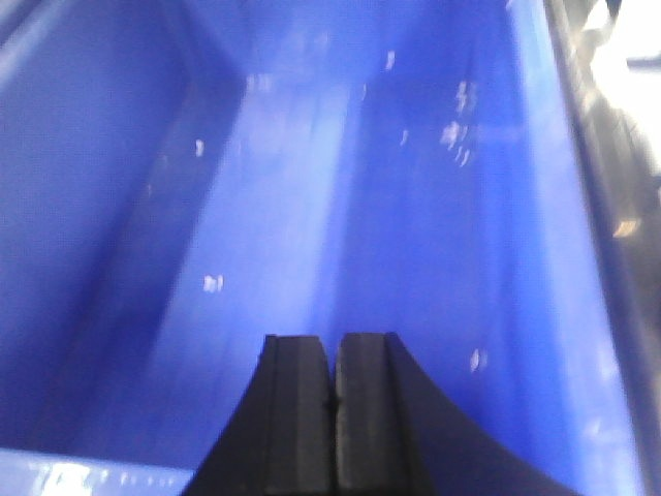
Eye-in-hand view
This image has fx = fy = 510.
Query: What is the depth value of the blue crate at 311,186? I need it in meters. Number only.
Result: 0.476
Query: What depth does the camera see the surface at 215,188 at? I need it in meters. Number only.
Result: 0.485
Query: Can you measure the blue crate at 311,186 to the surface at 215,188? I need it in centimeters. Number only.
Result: 9.2
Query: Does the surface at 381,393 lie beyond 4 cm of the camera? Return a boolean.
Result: true
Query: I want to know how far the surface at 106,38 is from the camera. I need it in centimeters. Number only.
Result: 43.7
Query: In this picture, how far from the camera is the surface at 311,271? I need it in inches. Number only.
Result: 16.4
